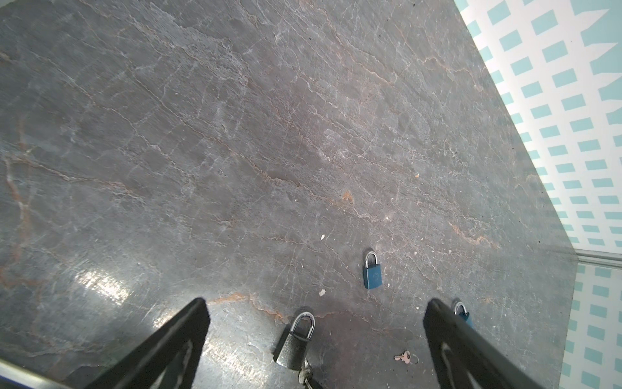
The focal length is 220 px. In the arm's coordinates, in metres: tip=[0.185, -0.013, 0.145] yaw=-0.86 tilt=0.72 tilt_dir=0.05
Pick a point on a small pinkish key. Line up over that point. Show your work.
Small pinkish key: at (403, 357)
Spot straight below the gripper: (246, 253)
Gap right in the picture: about 0.220 m
Gap up in the picture: about -0.155 m
Picture right, in the arm's axes = (cos(yaw), sin(yaw)) = (cos(-0.86), sin(-0.86)) = (0.652, -0.758)
Picture up, in the arm's axes = (-sin(yaw), cos(yaw)) = (0.758, 0.652)
Move = gap right * picture right + gap up * picture up = 0.220 * (0.652, -0.758) + (-0.155) * (0.758, 0.652) = (0.026, -0.268) m
New position = tip + move = (0.185, -0.013) + (0.026, -0.268) = (0.211, -0.281) m
Length of the move = sqrt(0.026^2 + (-0.268)^2) = 0.269 m
Already lined up (within 0.02 m)? 0.269 >= 0.02, so no
